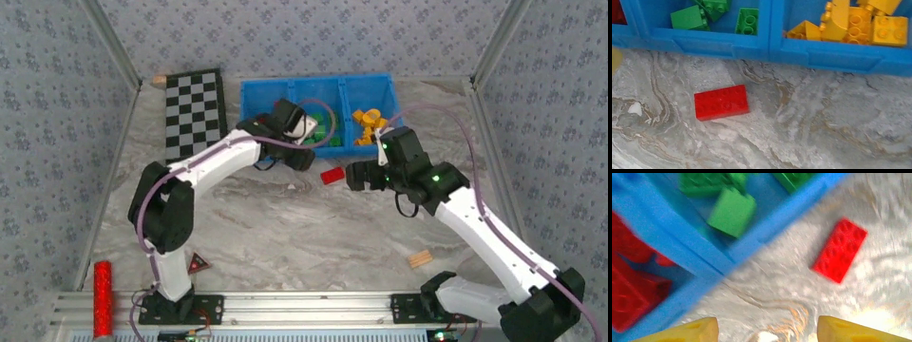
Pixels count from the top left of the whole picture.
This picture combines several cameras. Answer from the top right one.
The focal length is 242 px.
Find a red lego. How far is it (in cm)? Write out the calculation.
Pixel: (720, 103)
Endpoints: (695, 107), (747, 98)
Apparent size = sqrt((747 - 695)^2 + (107 - 98)^2) = 53 px
Physical size ≈ 6.3 cm
Distance = focal length * physical size / apparent size = 242 * 6.3 / 53 = 28.8 cm
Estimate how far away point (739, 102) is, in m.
0.284
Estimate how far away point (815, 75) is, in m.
0.298
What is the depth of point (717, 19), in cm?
33.0
